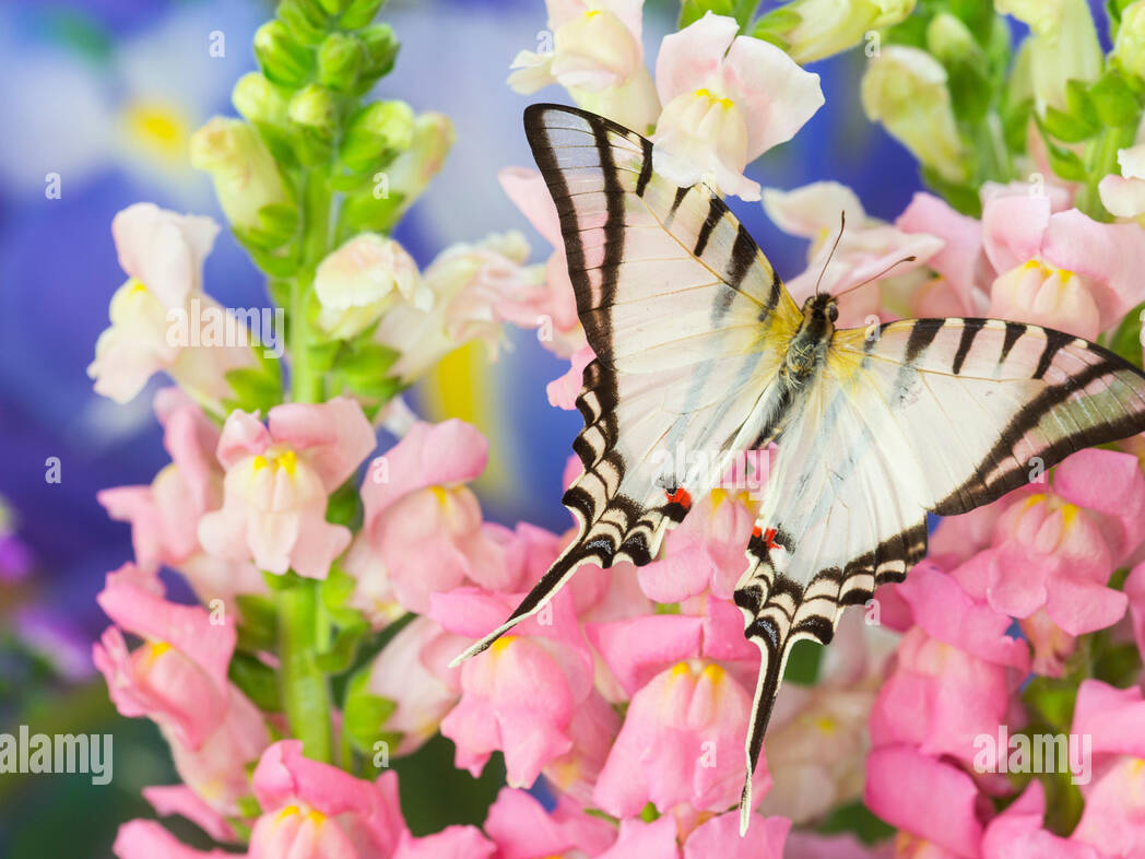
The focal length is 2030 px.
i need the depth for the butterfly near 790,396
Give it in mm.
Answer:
229
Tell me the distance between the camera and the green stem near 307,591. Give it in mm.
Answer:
250
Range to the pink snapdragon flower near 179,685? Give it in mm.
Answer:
240
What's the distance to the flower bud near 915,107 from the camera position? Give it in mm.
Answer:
261
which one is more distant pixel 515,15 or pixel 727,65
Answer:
pixel 515,15
